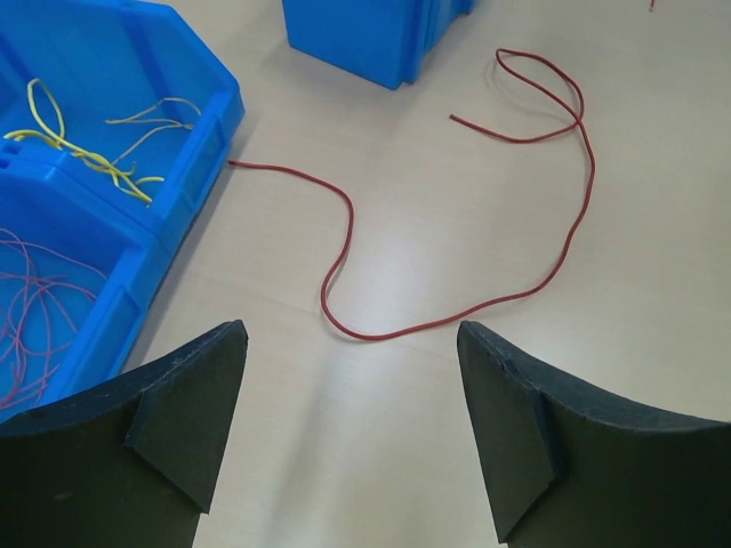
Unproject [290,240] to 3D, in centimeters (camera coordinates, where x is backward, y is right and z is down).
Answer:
(-35.9, -6.3, -3.2)

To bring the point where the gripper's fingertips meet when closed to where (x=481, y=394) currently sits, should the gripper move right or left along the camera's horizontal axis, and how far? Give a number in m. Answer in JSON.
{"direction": "right", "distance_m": 0.037}

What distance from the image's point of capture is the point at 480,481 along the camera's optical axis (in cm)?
28.2

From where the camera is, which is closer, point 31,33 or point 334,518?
point 334,518

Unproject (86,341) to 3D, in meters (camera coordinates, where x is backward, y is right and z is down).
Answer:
(-0.259, -0.165, 0.036)

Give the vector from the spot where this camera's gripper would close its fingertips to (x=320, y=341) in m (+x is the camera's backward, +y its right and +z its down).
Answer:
(-0.171, -0.029, 0.028)

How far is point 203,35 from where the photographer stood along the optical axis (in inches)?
18.47

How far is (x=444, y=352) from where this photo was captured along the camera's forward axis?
320mm

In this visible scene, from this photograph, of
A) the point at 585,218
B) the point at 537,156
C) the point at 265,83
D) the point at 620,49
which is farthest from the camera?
the point at 620,49

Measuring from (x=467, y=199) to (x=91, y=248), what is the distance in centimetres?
29.0

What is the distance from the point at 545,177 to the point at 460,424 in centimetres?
23.3

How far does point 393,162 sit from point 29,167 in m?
0.264

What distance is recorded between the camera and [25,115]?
404mm

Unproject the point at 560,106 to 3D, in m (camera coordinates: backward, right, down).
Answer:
(-0.438, 0.189, -0.172)

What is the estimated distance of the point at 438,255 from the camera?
0.357 m

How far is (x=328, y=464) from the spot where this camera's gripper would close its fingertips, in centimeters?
16.9

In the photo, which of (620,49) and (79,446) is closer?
(79,446)

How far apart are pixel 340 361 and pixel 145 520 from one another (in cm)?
23.2

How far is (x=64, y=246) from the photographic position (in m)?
0.314

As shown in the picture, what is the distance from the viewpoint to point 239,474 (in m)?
0.279

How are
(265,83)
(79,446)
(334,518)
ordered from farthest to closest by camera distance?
(265,83) → (334,518) → (79,446)

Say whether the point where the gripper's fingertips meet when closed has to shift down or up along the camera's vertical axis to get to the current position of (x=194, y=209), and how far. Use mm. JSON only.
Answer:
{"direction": "up", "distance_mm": 70}

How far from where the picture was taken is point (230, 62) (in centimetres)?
45.2

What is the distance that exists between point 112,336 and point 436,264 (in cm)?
23.1

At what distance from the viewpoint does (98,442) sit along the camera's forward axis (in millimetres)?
70

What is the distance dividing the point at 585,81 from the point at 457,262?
0.870 feet

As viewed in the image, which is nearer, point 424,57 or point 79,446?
point 79,446
